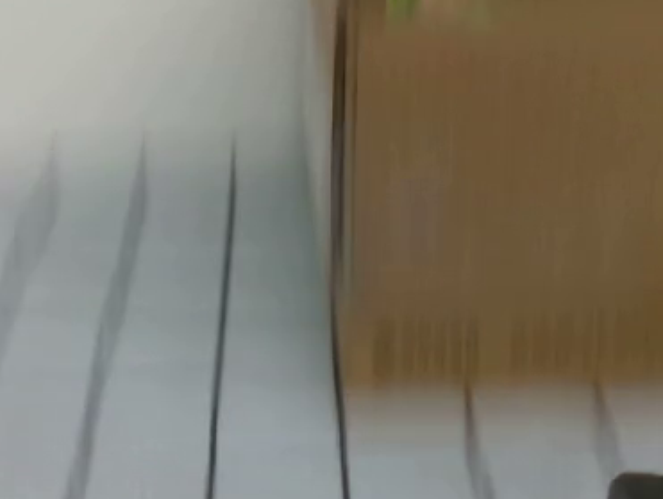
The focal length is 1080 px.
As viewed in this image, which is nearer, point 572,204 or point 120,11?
point 572,204

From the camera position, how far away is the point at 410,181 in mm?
369

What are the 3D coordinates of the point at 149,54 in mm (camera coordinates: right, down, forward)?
(-98, -105, 578)

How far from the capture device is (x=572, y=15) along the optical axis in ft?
1.14

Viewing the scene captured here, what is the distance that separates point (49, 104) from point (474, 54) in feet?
1.02

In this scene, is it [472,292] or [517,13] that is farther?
[472,292]

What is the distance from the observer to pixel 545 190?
376 millimetres

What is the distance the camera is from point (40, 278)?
49.7 centimetres

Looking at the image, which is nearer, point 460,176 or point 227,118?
point 460,176

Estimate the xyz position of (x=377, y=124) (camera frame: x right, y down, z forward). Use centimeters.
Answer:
(1.5, -4.1, 35.7)

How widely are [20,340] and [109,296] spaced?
49 mm

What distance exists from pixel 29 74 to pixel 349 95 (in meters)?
0.29

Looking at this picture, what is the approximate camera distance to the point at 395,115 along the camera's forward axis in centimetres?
35.5

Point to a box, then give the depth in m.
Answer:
(560,156), 0.369 m

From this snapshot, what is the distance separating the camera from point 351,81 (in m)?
0.35

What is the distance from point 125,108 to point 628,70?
315 mm

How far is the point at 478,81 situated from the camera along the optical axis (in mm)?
352

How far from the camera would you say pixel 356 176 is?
366 mm
